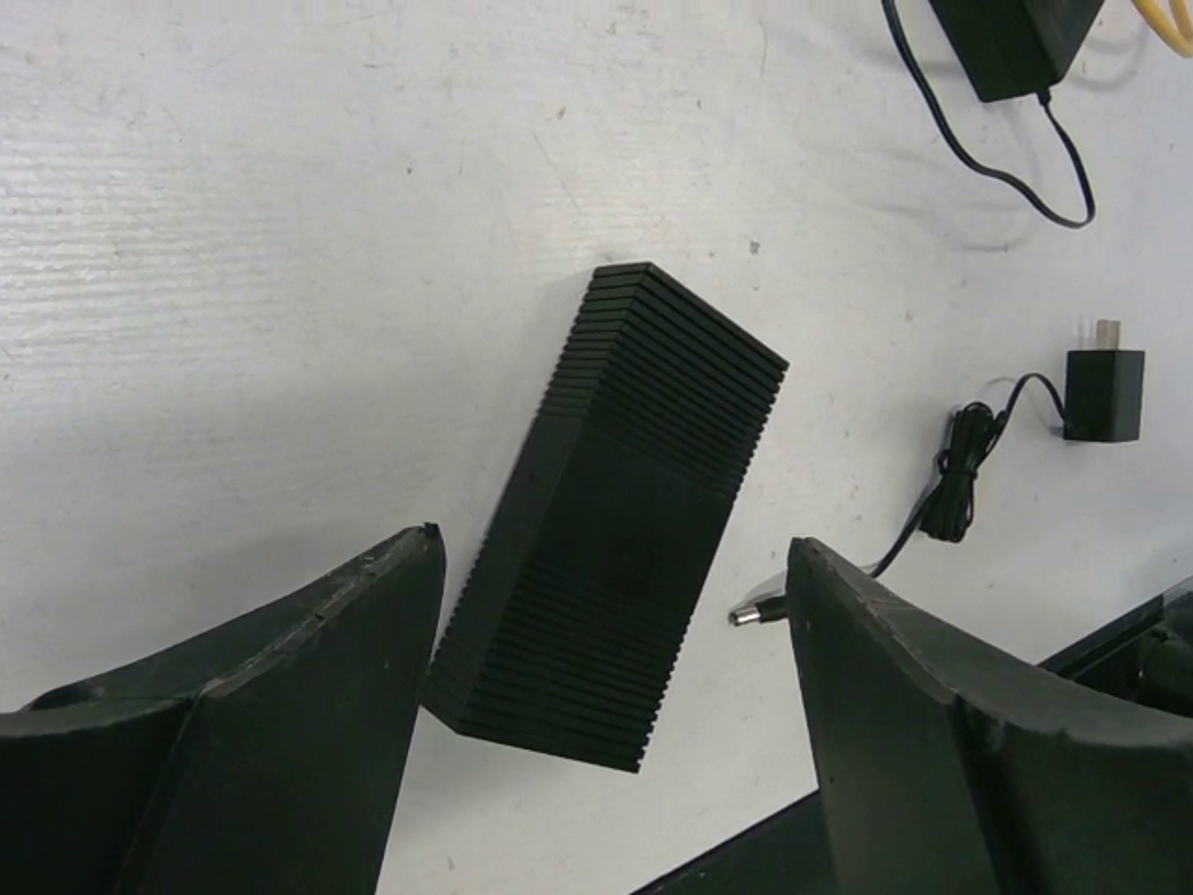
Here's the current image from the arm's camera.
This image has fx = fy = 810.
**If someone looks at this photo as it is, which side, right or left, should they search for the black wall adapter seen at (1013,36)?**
right

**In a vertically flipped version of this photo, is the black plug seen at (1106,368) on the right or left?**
right

